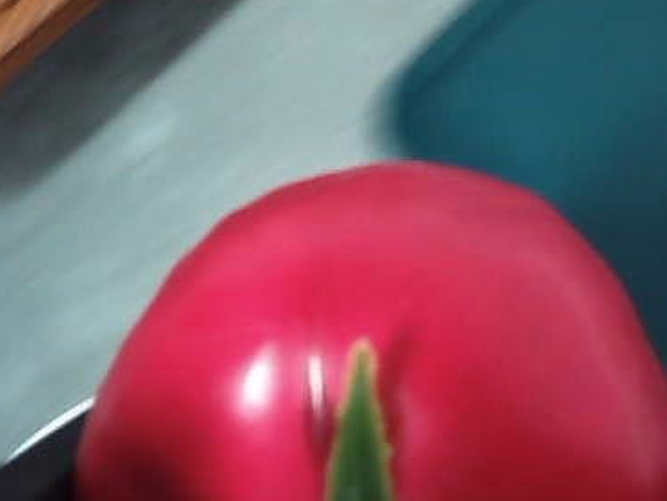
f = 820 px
What distance is the surface at (x=308, y=164) from the camera at? A rough figure will do. Spell it out.
Twenty-eight centimetres.

From the camera, how far is the surface at (x=370, y=317)? A rough figure will do. Spell it out.
Eight centimetres.

need distance the surface at (x=494, y=19) to the surface at (x=370, y=317)
A rough figure will do. Spell it out.
Twenty-one centimetres.

Quick sanity check: the surface at (x=615, y=90) more than 50 centimetres out from the camera?
Nope.

How far does the camera sit from the surface at (x=334, y=337)? A rough figure will do. Spell it out.
Eight centimetres.

For my depth test, please say which of the surface at (x=494, y=19) and the surface at (x=427, y=410) is the farther object.
The surface at (x=494, y=19).

